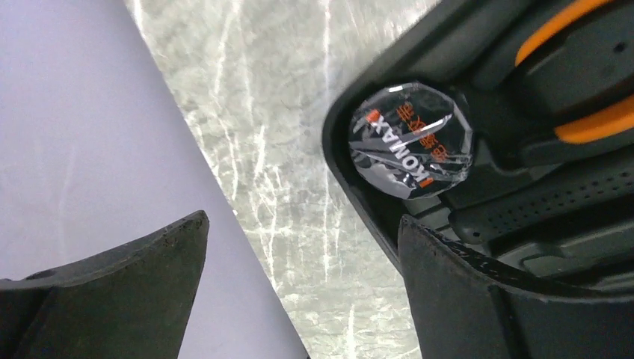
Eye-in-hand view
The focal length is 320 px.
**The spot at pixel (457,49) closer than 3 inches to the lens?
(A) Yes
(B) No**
(B) No

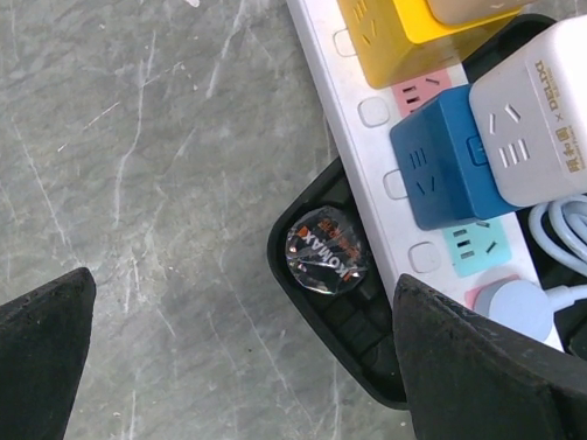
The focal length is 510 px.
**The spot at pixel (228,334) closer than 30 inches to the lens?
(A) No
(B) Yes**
(B) Yes

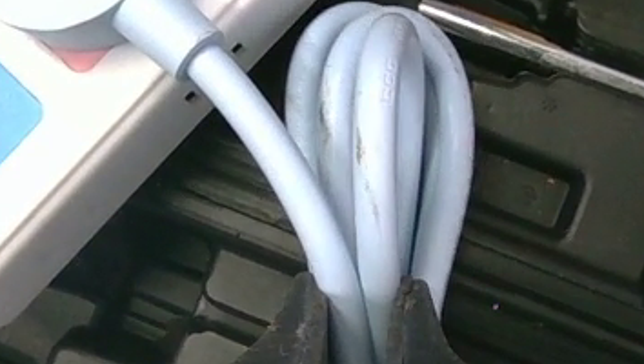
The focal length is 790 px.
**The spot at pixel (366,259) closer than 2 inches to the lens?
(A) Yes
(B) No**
(B) No

